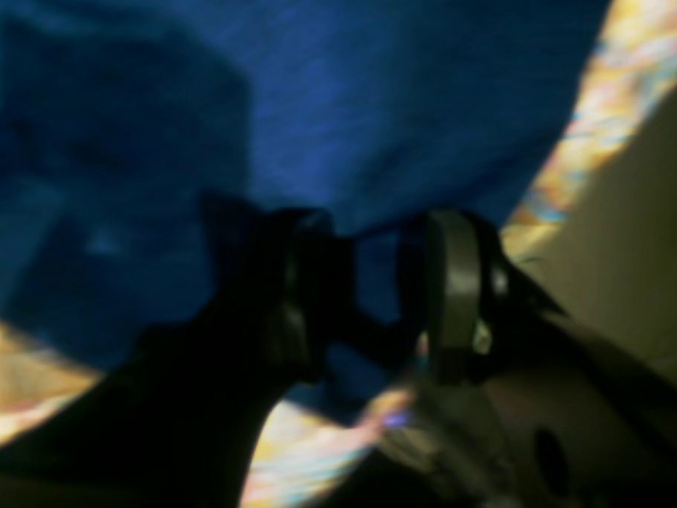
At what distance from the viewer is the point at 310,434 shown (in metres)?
0.154

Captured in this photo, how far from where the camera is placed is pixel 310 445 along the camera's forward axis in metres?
0.156

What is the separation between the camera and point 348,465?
6.30 inches

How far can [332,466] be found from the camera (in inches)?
6.25

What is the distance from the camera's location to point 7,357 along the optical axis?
0.416ft

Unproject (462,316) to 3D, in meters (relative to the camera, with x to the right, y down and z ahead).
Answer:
(0.027, 0.014, 0.085)

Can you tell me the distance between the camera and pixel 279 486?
15.5 cm

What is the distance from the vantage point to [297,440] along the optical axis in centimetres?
15.4

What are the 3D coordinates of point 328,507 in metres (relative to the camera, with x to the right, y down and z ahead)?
(-0.004, 0.101, 0.160)

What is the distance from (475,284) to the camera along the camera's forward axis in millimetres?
83

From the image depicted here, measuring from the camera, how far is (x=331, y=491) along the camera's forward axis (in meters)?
0.160
